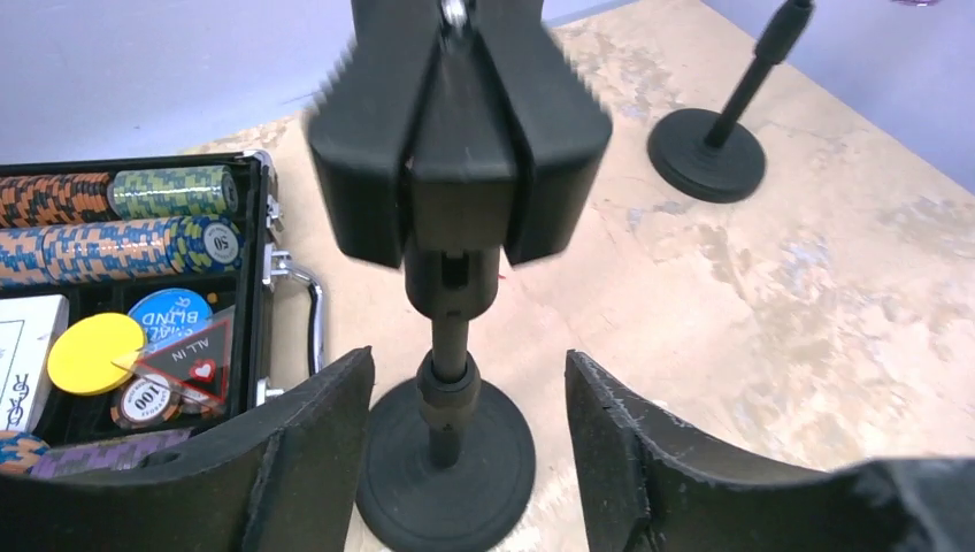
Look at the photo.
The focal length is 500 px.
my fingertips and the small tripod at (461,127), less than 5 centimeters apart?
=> nope
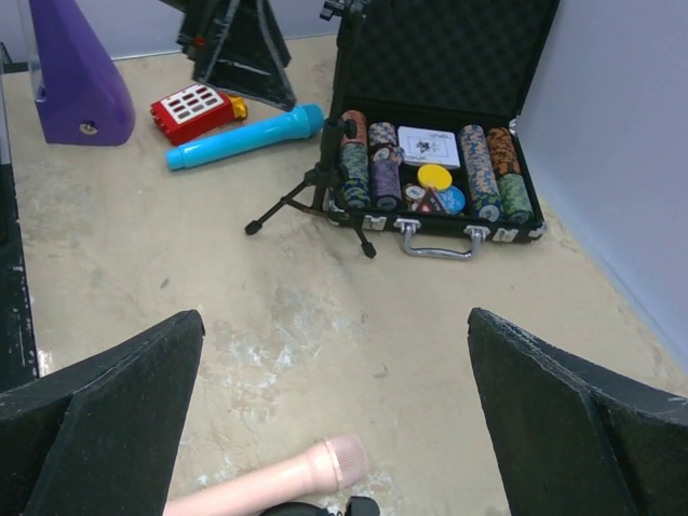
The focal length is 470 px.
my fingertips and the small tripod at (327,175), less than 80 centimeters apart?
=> yep
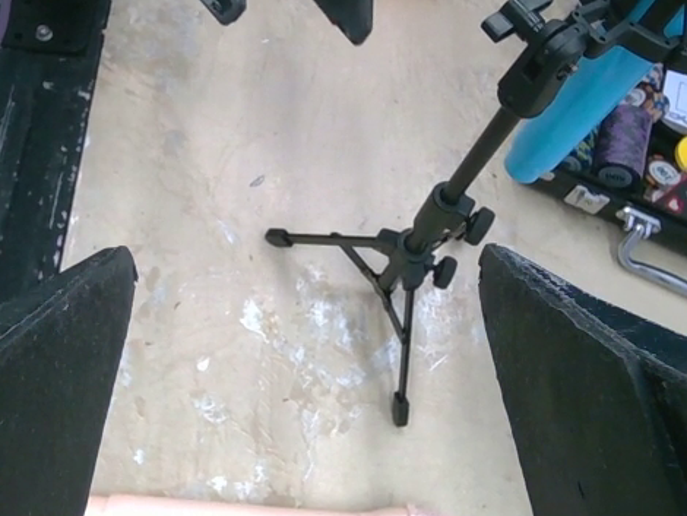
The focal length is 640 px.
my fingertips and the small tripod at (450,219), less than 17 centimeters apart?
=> nope
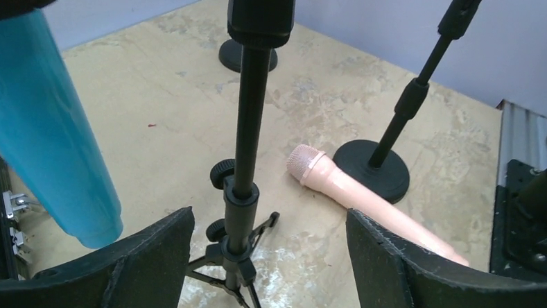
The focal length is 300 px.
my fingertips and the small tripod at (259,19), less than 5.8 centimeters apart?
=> nope
